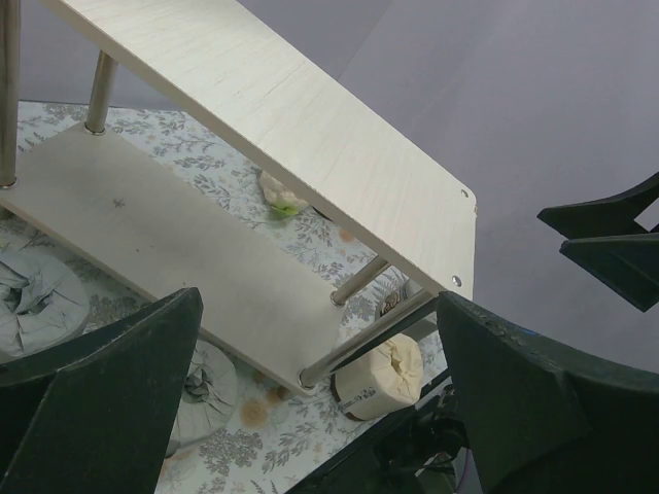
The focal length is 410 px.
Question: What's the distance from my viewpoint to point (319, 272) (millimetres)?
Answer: Roughly 784 mm

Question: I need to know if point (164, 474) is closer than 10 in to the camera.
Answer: No

